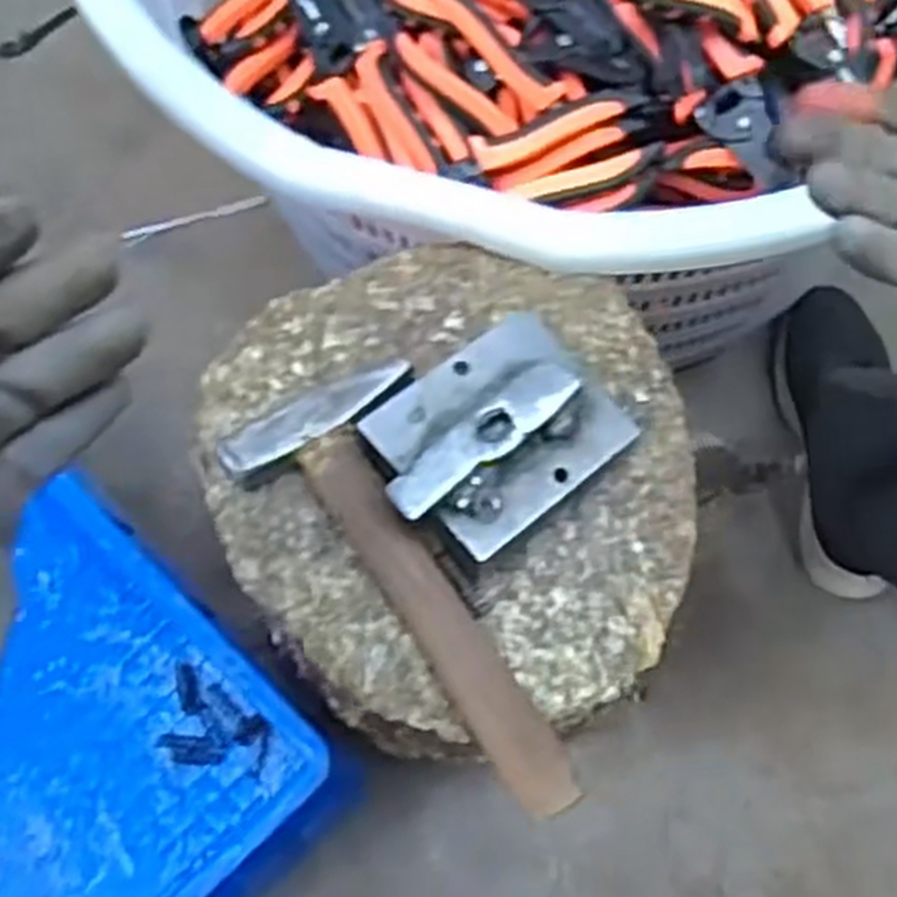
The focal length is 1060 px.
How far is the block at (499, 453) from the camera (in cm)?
46.2
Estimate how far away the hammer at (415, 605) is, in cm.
45.0
